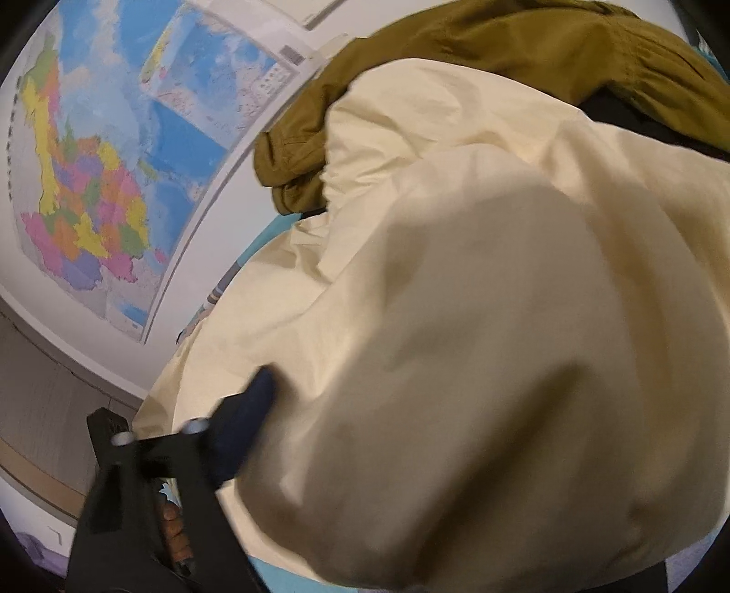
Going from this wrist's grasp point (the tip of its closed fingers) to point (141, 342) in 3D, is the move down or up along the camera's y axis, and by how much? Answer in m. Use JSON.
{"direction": "down", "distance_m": 0.100}

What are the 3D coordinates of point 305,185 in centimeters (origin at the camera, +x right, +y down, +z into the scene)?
(-6.1, -11.3, 25.3)

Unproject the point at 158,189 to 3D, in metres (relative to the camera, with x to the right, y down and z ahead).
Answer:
(-0.325, -0.173, 0.316)

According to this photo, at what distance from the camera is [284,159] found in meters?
0.234

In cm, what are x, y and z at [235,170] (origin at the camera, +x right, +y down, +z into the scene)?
(-17.8, -17.6, 31.6)

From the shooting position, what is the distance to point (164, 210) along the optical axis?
0.349 metres

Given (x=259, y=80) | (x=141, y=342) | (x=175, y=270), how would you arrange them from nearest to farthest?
(x=259, y=80) < (x=175, y=270) < (x=141, y=342)

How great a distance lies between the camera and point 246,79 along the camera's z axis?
0.219 meters

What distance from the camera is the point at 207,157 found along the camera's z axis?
293 millimetres

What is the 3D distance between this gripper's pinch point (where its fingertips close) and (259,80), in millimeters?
325

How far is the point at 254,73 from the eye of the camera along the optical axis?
0.215 meters

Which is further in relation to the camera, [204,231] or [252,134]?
[204,231]

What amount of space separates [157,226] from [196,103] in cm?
23.8

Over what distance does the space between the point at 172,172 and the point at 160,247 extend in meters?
0.176

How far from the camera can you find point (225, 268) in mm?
465

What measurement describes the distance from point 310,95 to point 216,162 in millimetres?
175

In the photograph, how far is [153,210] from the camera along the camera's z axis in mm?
344

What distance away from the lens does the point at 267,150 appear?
0.242 m

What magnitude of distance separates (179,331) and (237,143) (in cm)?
57.9

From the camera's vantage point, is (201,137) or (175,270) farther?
(175,270)

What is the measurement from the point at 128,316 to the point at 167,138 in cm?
59.8

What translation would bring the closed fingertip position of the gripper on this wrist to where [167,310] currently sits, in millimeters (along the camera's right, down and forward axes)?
(-503, -13, 438)

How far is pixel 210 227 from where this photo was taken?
15.30 inches

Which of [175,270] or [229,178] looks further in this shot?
[175,270]

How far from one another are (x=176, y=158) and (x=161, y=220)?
0.426 feet

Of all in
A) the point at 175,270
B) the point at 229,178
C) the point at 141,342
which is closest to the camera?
the point at 229,178
